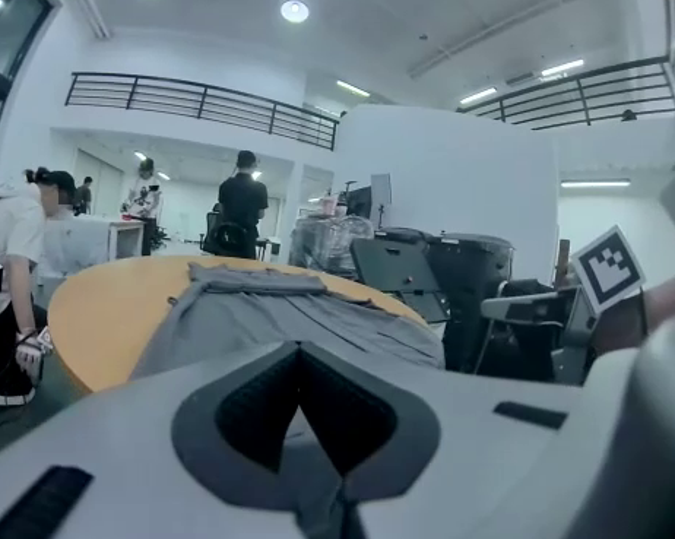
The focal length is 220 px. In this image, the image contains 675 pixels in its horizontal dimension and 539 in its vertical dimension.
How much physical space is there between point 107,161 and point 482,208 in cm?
886.5

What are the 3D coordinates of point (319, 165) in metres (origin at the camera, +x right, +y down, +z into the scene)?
(-0.344, -2.238, 4.432)

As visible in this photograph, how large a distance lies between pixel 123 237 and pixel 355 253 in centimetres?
306.2

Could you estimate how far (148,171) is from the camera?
202.6 cm

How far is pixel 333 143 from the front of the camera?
15.092ft

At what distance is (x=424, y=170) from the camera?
2.665 meters

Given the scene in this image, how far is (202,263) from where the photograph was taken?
802 mm

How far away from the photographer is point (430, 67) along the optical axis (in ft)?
14.941

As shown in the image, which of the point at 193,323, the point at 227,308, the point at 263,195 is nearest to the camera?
the point at 193,323

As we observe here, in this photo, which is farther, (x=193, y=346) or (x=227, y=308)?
(x=227, y=308)

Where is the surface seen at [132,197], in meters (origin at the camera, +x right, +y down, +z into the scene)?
(-2.715, -0.878, 2.057)

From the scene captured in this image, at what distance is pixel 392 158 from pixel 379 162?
0.985ft

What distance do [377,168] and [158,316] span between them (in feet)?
11.989

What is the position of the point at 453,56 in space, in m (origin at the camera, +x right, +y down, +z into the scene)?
(3.377, -5.294, 3.996)

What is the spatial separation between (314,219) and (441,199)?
5.569 feet

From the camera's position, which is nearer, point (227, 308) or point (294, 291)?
point (227, 308)

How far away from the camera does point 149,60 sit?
2208 mm

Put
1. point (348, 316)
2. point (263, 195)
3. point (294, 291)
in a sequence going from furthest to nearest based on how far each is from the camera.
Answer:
1. point (263, 195)
2. point (294, 291)
3. point (348, 316)

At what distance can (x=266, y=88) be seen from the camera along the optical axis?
11.912ft

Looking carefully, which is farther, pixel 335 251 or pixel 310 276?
pixel 335 251

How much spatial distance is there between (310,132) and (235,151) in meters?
1.818

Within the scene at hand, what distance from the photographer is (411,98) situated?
214.19 inches

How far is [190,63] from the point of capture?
2.681m
